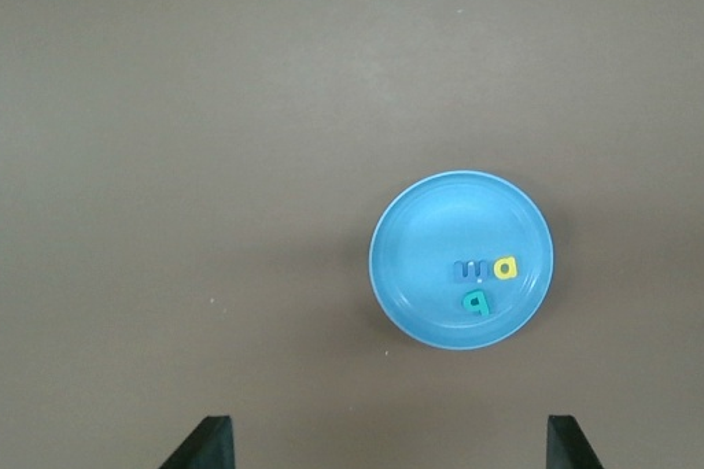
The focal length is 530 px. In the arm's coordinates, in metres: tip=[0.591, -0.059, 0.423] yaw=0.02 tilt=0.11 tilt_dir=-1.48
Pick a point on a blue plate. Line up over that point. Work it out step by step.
Blue plate: pixel (461, 259)
Going straight down, the gripper lands at: (412, 207)
Error right in the picture ~ 0.054 m
Error up in the picture ~ -0.061 m
Picture right, in the arm's axes = (cos(yaw), sin(yaw)) = (cos(0.02), sin(0.02)) = (1.000, 0.020)
Picture up, in the arm's axes = (-sin(yaw), cos(yaw)) = (-0.020, 1.000)
Move = error right * picture right + error up * picture up = 0.054 * (1.000, 0.020) + (-0.061) * (-0.020, 1.000) = (0.055, -0.060) m
Goal = tip + move = (0.591, -0.059) + (0.055, -0.060) = (0.646, -0.119) m
Distance to move = sqrt(0.055**2 + (-0.060)**2) = 0.081 m
Lined up before the move (within 0.02 m)? 0.081 >= 0.02, so no
